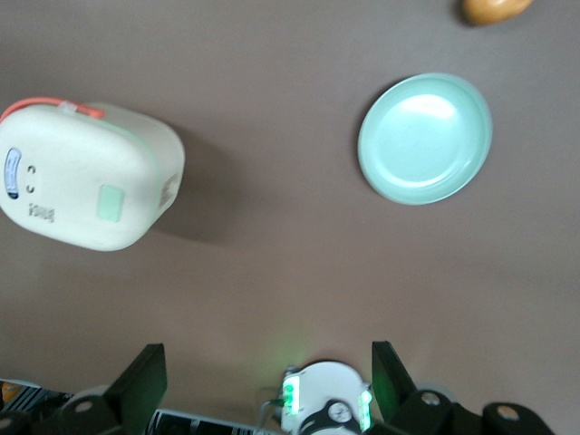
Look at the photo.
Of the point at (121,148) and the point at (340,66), the point at (340,66) is lower.
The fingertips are forty-five centimetres off the work surface.
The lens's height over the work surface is fifty-seven centimetres.
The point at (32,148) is eighteen centimetres above the work surface.
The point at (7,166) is nineteen centimetres above the work surface.
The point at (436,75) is two centimetres above the work surface.
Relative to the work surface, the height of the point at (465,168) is two centimetres.
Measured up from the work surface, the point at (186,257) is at zero centimetres.
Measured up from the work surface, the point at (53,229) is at eighteen centimetres.
